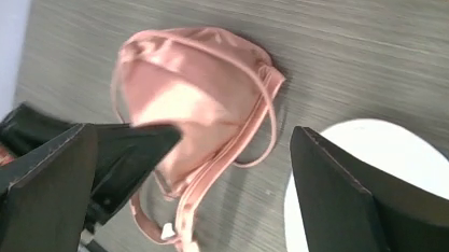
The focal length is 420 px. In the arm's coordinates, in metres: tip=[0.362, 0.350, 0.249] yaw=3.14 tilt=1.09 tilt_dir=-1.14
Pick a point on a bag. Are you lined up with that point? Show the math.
Bag: at (206, 81)
Going straight down, the gripper lands at: (371, 122)
Gap right in the image ≈ -0.101 m
Gap up in the image ≈ 0.030 m
Image right, in the arm's axes = (cos(yaw), sin(yaw)) = (cos(3.14), sin(3.14)) = (-1.000, 0.002)
Image up, in the arm's axes = (-sin(yaw), cos(yaw)) = (-0.002, -1.000)
Move = gap right × image right + gap up × image up = -0.101 × (-1.000, 0.002) + 0.030 × (-0.002, -1.000) = (0.101, -0.030) m
Goal = tip + move = (0.362, 0.350) + (0.101, -0.030) = (0.463, 0.320) m
Length of the move = √(0.101² + (-0.030)²) = 0.105 m
Lined up (within 0.02 m)? 0.105 ≥ 0.02, so no
